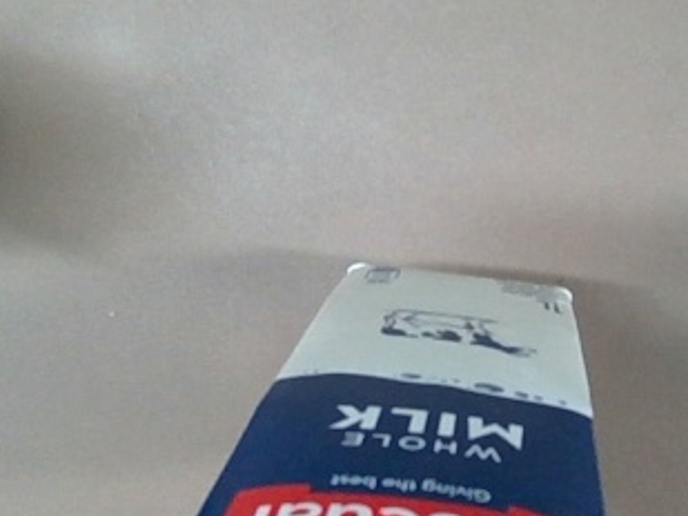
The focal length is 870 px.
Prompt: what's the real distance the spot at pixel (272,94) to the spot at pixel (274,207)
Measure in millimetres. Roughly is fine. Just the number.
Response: 46

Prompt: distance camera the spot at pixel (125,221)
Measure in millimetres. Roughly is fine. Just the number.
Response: 379

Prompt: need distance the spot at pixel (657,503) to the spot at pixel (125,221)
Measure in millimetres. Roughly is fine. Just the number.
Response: 258

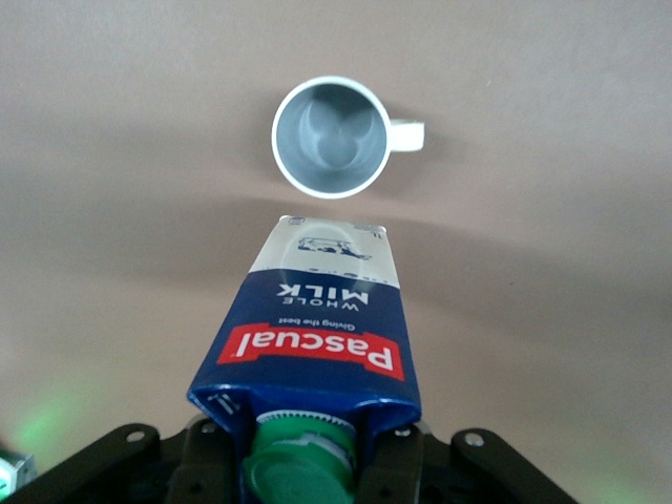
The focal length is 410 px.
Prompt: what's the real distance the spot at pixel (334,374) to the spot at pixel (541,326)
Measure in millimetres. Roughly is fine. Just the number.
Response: 385

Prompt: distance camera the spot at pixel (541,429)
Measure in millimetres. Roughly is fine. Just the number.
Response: 476

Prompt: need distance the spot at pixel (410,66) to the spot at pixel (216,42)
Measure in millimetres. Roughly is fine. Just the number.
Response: 168

